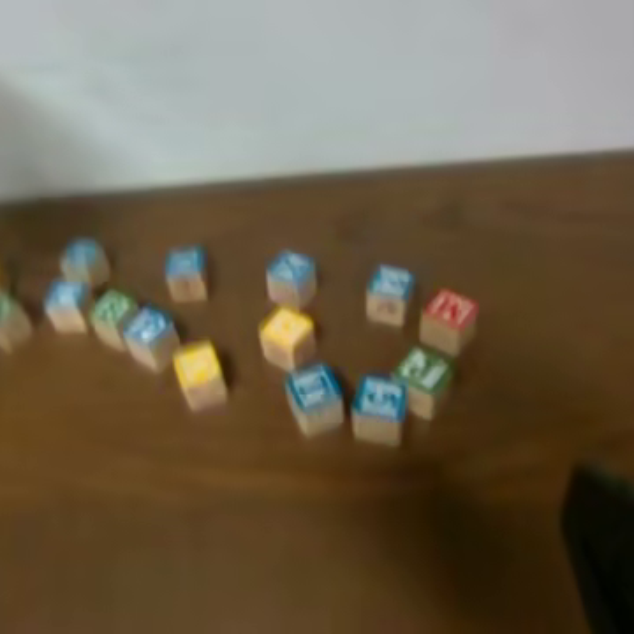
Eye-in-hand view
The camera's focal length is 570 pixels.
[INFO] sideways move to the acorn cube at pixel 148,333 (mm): 85 to the left
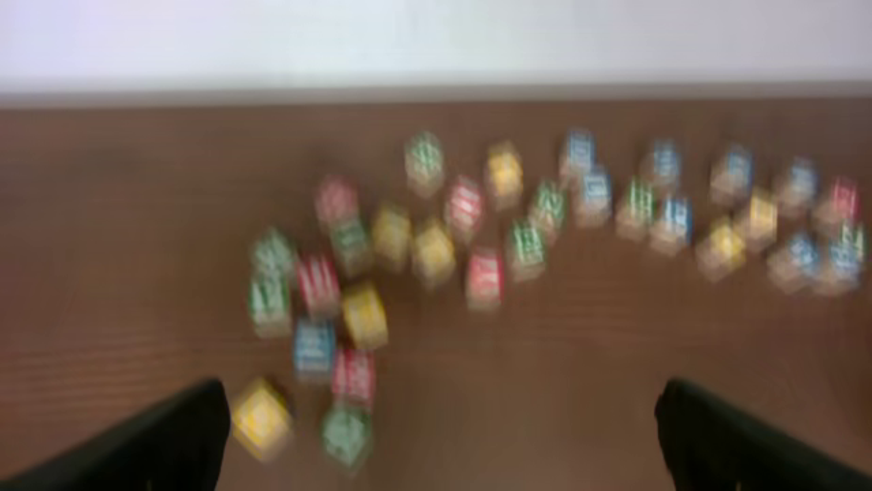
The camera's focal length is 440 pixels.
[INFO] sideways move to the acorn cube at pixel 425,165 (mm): 14 to the left
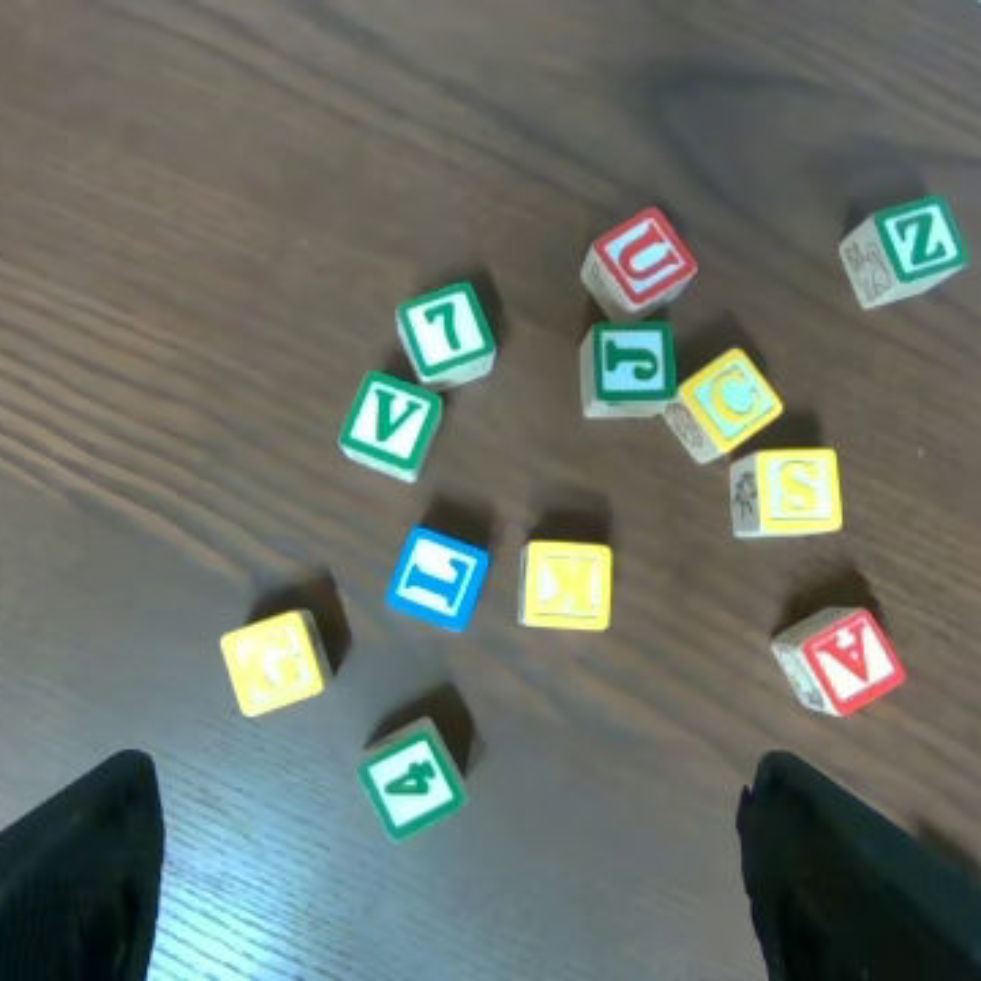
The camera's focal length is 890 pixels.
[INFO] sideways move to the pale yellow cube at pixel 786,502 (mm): 124 to the right
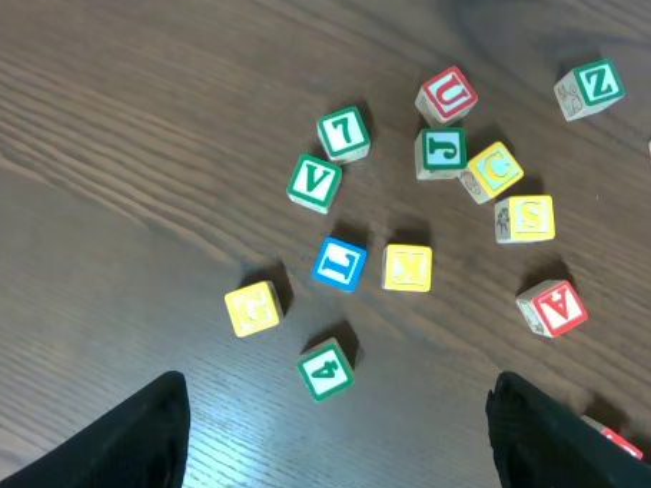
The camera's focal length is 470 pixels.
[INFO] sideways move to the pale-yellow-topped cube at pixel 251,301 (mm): 56 to the left
